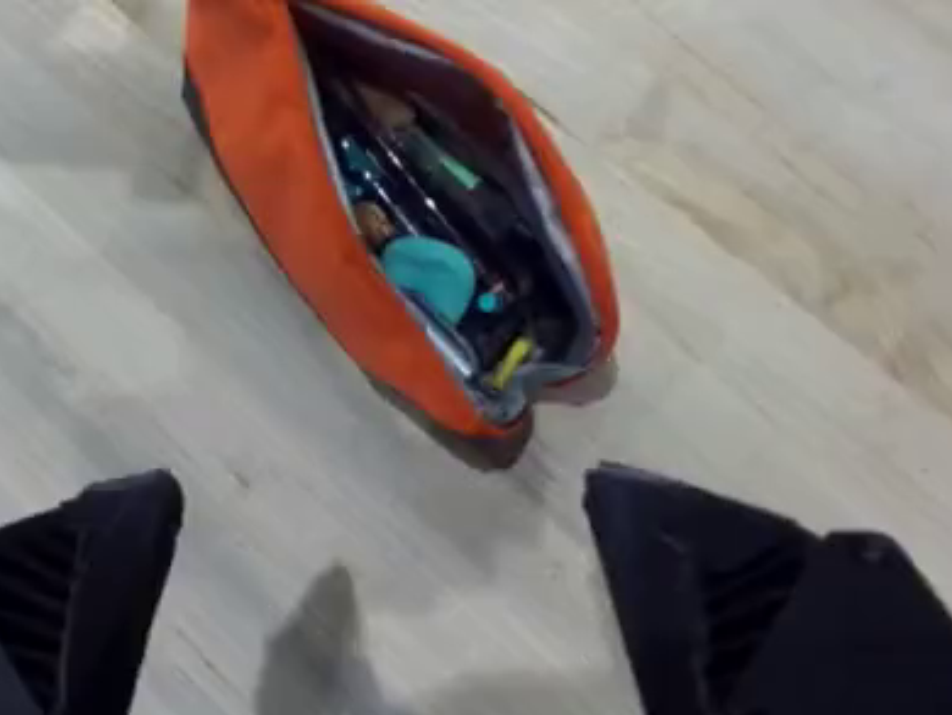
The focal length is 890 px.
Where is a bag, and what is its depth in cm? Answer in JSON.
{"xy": [384, 150], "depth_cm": 36.4}
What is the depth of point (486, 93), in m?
0.299
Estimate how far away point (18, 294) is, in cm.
40.4
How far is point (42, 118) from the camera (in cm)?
42.1
